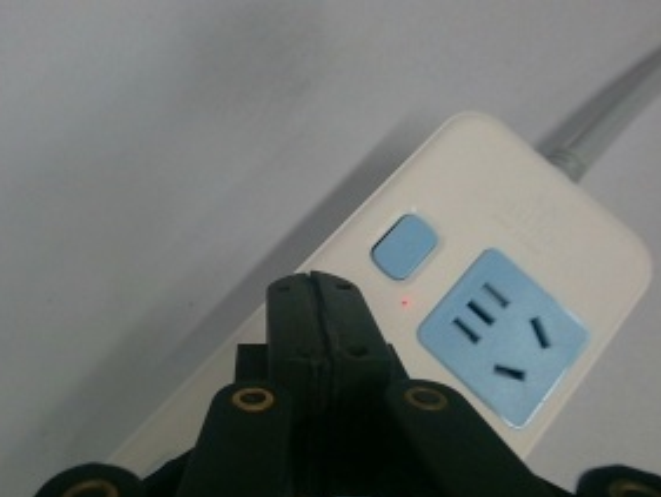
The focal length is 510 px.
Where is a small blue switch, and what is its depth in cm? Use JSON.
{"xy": [405, 246], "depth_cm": 13.2}
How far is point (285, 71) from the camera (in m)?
0.178
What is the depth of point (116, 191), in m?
0.161
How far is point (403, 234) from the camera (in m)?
0.133
